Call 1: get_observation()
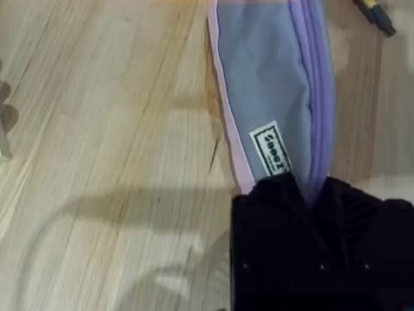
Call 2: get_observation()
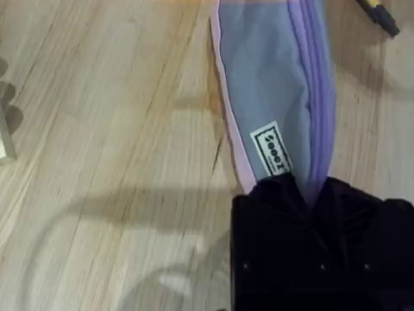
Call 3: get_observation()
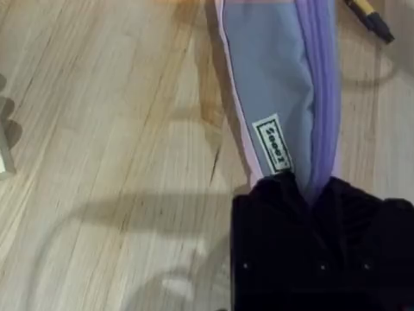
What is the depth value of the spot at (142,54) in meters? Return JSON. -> {"value_m": 0.291}
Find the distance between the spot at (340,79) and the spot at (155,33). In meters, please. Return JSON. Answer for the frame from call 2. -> {"value_m": 0.176}
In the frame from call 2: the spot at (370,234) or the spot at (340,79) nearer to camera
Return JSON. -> {"value": "spot at (370,234)"}
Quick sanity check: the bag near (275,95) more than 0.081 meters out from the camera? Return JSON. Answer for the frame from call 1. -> {"value": true}
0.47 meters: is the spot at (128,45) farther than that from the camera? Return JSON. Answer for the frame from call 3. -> {"value": false}
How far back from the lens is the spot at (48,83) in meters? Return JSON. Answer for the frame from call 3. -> {"value_m": 0.282}
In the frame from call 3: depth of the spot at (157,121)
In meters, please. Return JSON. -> {"value_m": 0.274}
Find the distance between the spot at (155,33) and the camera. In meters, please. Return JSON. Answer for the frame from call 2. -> {"value_m": 0.290}
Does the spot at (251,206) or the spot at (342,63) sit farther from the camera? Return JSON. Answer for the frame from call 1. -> {"value": "spot at (342,63)"}
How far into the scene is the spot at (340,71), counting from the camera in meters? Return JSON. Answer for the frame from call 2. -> {"value_m": 0.286}
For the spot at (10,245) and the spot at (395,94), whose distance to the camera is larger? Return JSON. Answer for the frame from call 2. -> {"value": "spot at (395,94)"}
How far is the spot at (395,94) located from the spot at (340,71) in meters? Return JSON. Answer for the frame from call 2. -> {"value_m": 0.054}
